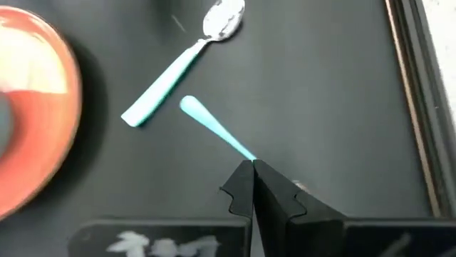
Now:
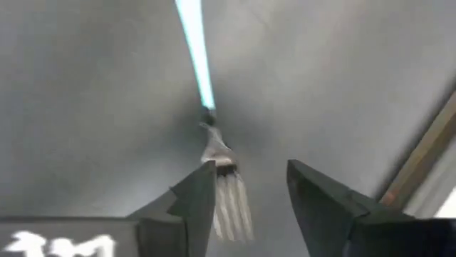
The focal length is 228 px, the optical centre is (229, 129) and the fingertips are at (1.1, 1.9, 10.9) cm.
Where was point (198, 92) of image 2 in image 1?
[240, 153]
